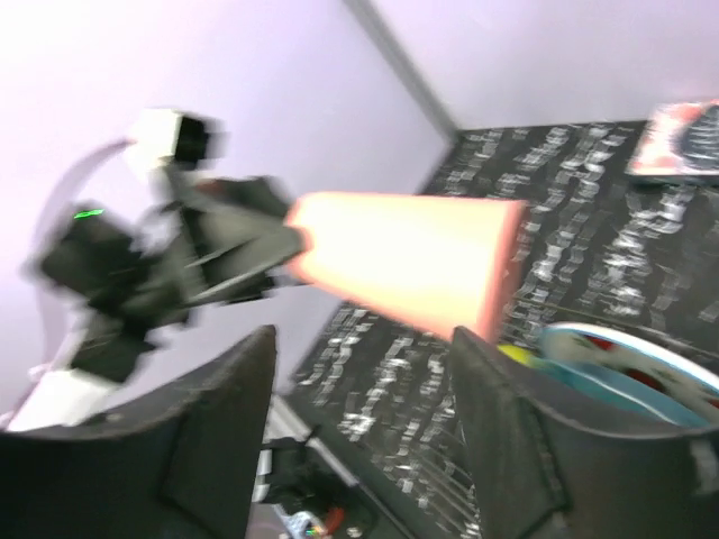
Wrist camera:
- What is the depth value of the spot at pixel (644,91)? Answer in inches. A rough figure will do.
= 27
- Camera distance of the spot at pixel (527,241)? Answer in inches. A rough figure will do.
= 29
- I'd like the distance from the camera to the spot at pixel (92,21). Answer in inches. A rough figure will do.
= 25
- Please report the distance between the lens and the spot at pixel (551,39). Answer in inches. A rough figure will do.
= 27
